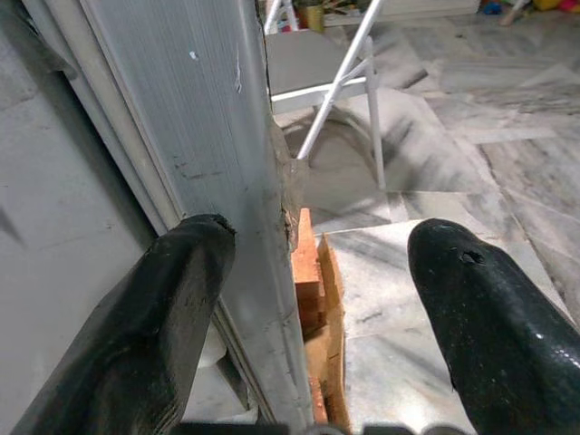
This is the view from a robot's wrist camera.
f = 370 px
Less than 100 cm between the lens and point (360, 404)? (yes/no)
Yes.
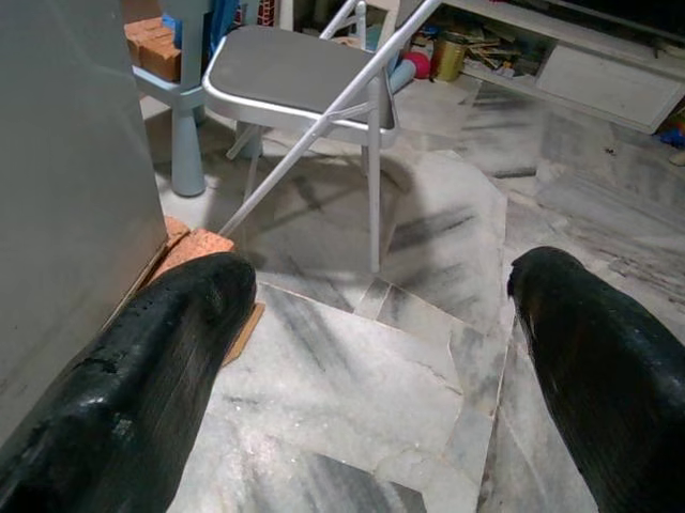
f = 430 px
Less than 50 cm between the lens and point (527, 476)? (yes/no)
No.
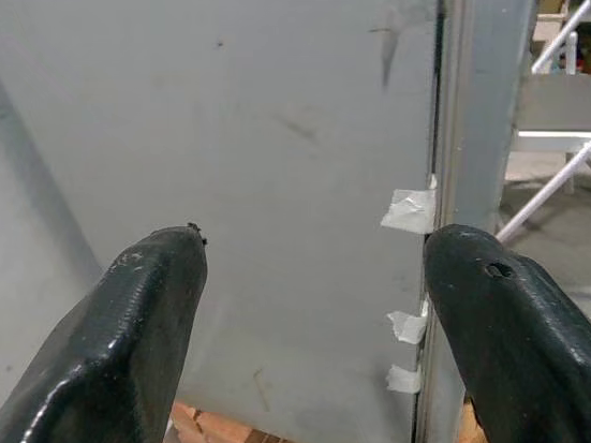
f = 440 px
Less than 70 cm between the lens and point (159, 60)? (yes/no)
Yes.
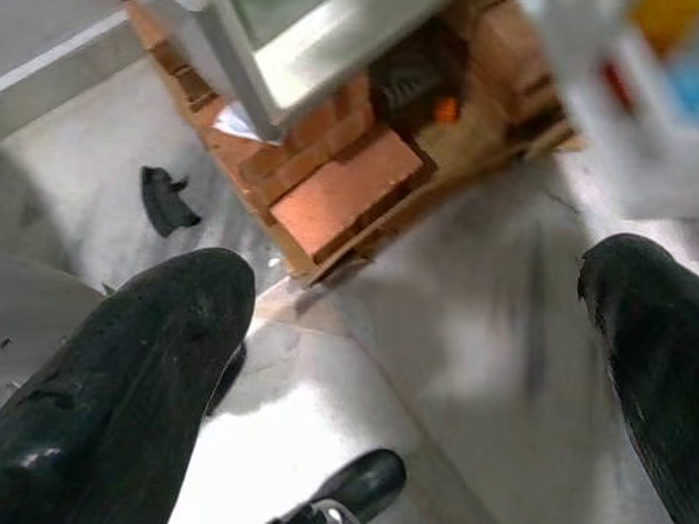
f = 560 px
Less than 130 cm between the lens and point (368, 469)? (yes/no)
Yes.
